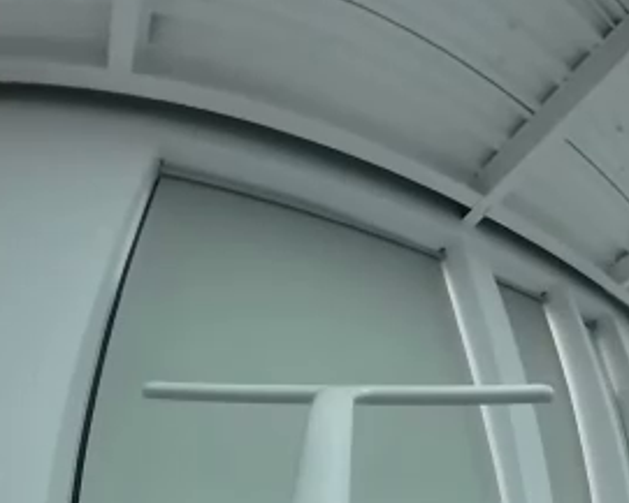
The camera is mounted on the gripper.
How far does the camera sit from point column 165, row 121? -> 59.9 inches
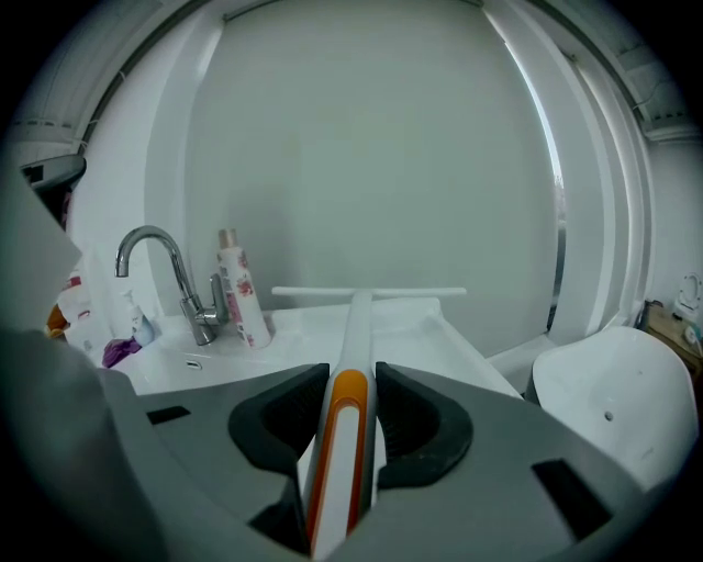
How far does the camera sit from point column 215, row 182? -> 15.1 inches
